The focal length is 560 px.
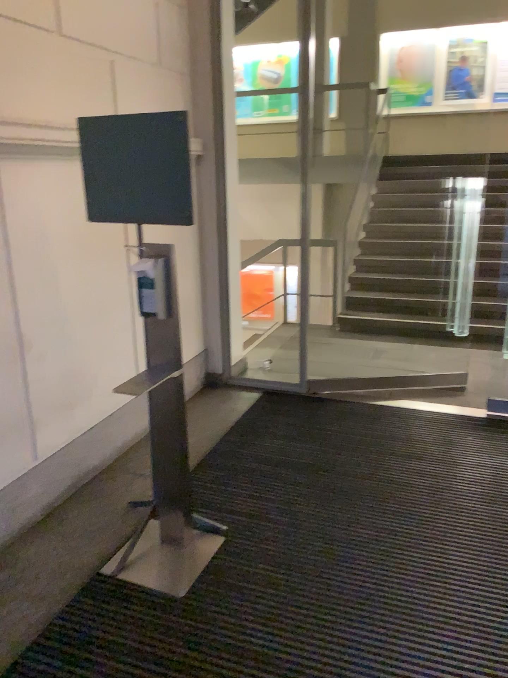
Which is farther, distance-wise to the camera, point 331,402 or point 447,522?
point 331,402

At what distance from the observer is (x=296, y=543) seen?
2.52 metres

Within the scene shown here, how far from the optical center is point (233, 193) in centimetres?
432

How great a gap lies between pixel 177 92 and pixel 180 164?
172 cm

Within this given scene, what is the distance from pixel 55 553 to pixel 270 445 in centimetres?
141

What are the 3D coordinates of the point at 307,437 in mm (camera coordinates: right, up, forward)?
(340, -663, 3541)

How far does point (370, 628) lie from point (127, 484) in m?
1.46

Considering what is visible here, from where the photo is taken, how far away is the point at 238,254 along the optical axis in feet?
14.8

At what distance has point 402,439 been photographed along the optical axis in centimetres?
347

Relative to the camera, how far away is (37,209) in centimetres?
250

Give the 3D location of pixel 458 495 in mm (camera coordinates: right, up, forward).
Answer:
(1040, -830, 2855)

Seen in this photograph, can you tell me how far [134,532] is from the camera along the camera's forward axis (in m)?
2.54

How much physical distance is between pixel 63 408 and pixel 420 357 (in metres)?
2.71

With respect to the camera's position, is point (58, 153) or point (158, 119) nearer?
point (158, 119)

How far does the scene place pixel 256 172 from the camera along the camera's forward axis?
419 cm

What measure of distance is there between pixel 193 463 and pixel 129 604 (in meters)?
1.08

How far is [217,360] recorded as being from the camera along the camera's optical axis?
4.45 m

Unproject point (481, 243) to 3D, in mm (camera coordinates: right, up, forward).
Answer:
(1647, 633, 4051)

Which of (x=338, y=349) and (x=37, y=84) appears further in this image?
(x=338, y=349)

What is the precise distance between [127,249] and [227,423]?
1.33m

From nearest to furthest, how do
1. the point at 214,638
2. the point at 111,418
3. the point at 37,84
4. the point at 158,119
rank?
the point at 214,638 < the point at 158,119 < the point at 37,84 < the point at 111,418

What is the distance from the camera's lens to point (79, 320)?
2877 millimetres

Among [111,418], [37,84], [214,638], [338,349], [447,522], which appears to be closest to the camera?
[214,638]
